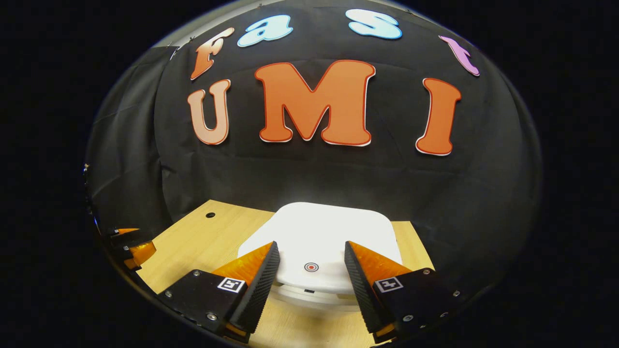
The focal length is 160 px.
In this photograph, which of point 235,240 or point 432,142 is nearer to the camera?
point 432,142

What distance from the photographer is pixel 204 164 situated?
0.640 m

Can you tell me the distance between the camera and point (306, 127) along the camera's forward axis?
0.436 m

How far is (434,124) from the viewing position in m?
0.330

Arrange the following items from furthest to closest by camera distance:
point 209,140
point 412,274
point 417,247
point 209,140 → point 417,247 → point 412,274

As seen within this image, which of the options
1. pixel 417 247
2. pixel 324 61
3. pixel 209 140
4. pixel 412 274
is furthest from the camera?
pixel 209 140

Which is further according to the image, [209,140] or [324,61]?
[209,140]

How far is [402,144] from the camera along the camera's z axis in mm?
400

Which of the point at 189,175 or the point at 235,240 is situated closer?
the point at 235,240

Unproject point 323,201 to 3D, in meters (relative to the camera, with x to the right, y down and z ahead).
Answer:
(0.049, 0.102, 0.586)

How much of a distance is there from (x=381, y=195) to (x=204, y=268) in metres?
0.722

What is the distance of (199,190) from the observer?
0.739 m

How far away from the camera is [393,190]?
1.616ft

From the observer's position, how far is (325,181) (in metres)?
0.534

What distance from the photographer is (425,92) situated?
0.941 ft

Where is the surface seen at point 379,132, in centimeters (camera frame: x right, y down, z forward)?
(20.0, -15.1, 40.0)

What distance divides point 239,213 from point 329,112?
64.6cm

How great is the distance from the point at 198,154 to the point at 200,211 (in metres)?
0.352

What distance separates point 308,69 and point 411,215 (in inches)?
27.72

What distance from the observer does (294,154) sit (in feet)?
1.639

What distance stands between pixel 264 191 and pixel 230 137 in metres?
0.285

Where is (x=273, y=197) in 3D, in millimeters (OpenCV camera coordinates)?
(-156, 94, 633)

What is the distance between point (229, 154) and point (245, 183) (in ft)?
0.513
